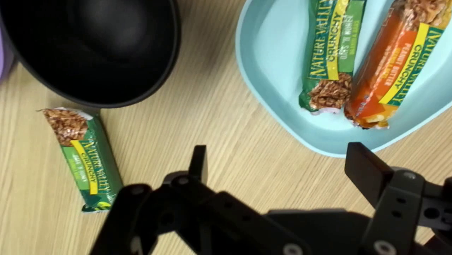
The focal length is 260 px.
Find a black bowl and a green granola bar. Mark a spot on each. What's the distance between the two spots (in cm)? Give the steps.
Black bowl: at (99, 53), depth ≈ 22.1 cm
Green granola bar: at (331, 53), depth ≈ 22.0 cm
Offset in the image plane ≈ 19.8 cm
Depth offset = 22.1 - 22.0 = 0.1 cm
Straight-line distance = sqrt(offset in the image plane^2 + depth offset^2) = sqrt(19.8^2 + 0.1^2) = 19.8 cm
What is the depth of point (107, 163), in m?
0.283
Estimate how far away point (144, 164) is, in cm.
29.4
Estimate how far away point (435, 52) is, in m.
0.231
